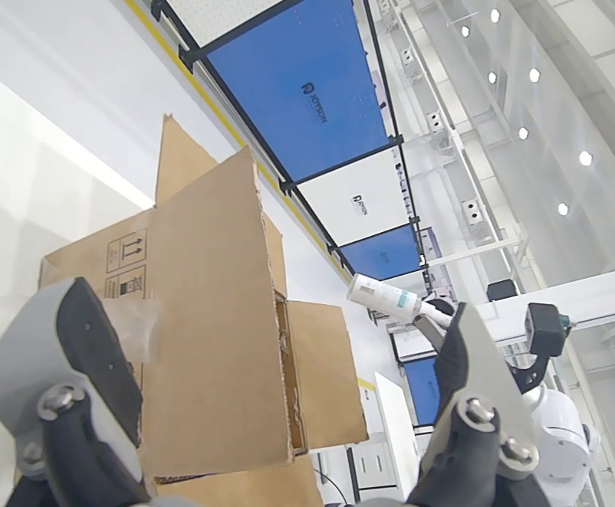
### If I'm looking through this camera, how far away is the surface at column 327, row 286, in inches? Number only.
161.9

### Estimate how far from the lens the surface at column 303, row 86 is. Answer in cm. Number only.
266.7

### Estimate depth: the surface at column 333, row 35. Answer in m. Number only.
2.388

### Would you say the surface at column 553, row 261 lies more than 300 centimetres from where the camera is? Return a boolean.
True

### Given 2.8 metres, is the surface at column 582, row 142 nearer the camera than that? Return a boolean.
False

